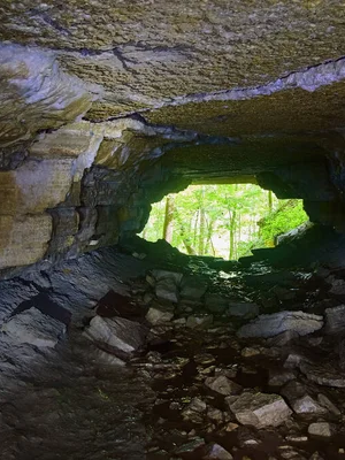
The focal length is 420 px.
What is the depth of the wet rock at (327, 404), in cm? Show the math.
Edge pixels: (317, 396), (341, 414)
True size ≈ 29.0 cm
Size in the image = √((341 - 317)² + (414 - 396)²) = 30 px
Depth = focal length × true size / size in the image = 420 × 29.0 / 30 = 406.0 cm
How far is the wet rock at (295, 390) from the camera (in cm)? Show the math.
Edge pixels: (283, 397), (304, 385)
True size ≈ 24.7 cm
Size in the image = √((304 - 283)² + (397 - 385)²) = 24 px
Depth = focal length × true size / size in the image = 420 × 24.7 / 24 = 432.2 cm
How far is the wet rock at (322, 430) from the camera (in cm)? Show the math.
Edge pixels: (307, 429), (334, 429)
True size ≈ 24.4 cm
Size in the image = 334 - 307 = 27 px
Depth = focal length × true size / size in the image = 420 × 24.4 / 27 = 379.6 cm
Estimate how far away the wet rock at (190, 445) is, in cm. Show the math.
Edge pixels: (177, 453), (203, 438)
True size ≈ 25.1 cm
Size in the image = √((203 - 177)² + (453 - 438)²) = 30 px
Depth = focal length × true size / size in the image = 420 × 25.1 / 30 = 351.4 cm
